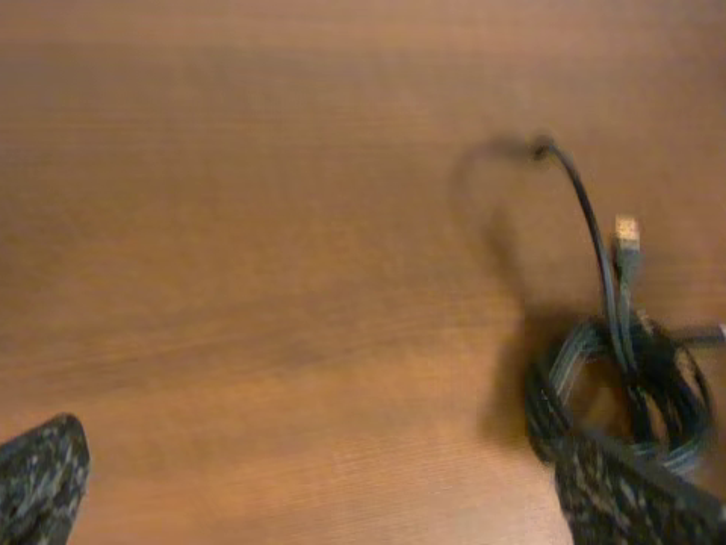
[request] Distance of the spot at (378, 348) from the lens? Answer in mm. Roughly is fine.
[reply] Around 323 mm
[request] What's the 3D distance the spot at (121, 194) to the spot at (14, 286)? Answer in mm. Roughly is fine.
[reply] Around 88 mm
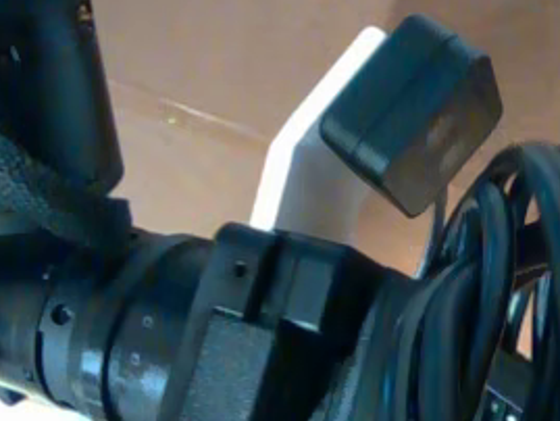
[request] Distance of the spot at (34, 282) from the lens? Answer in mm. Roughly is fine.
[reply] Around 190 mm
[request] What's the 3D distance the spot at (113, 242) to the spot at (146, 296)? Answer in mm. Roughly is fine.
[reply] Around 20 mm
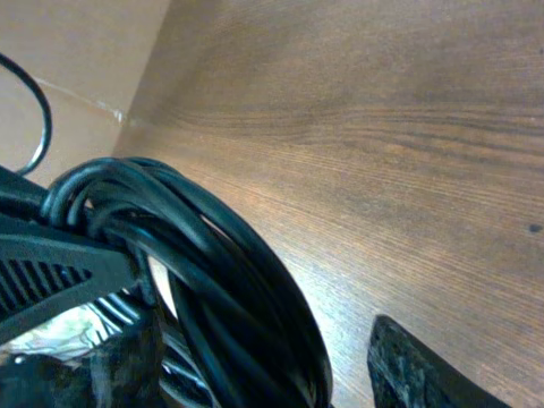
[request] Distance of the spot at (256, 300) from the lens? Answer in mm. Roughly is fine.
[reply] Around 104 mm
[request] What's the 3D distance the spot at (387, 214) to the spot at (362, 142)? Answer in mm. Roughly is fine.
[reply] Around 71 mm
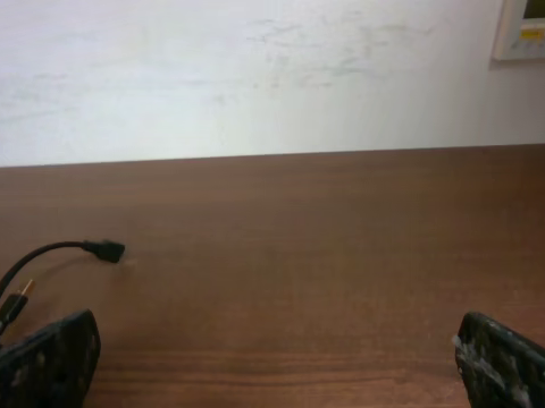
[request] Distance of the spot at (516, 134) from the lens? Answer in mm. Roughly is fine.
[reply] Around 599 mm
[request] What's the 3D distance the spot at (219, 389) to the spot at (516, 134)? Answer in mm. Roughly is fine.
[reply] Around 608 mm
